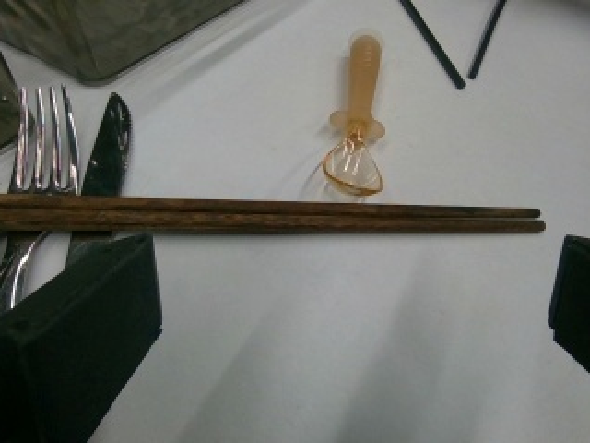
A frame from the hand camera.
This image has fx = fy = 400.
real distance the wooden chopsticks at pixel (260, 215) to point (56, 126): 3.9 inches.
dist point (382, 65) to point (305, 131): 3.4 inches.
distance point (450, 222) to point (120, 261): 5.3 inches.
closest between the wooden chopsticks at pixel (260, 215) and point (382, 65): The wooden chopsticks at pixel (260, 215).
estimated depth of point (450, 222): 6.6 inches.
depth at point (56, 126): 7.0 inches.
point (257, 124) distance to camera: 7.8 inches.
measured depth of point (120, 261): 2.9 inches.
